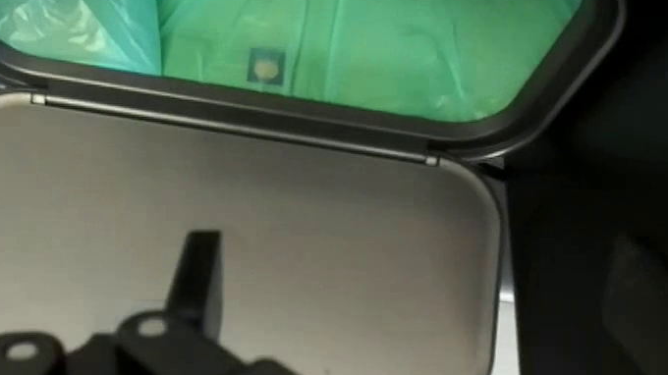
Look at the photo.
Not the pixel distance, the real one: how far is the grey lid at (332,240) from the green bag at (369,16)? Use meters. 0.110 m
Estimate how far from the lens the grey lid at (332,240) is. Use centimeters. 29.2 cm
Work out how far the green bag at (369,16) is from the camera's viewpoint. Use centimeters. 33.3 cm
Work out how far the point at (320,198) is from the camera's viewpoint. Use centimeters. 29.6 cm
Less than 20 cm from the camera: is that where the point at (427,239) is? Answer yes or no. no
